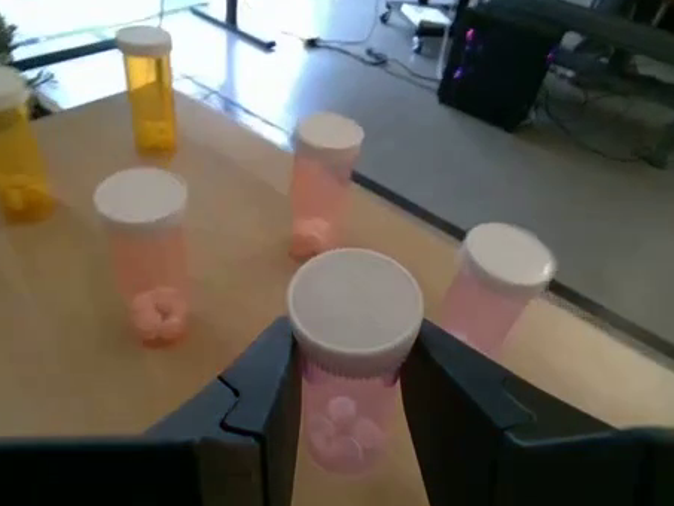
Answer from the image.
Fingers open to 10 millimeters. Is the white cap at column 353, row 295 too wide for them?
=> Yes
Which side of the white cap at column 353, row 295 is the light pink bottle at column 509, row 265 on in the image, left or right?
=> right
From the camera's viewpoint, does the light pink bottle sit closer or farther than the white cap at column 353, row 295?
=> farther
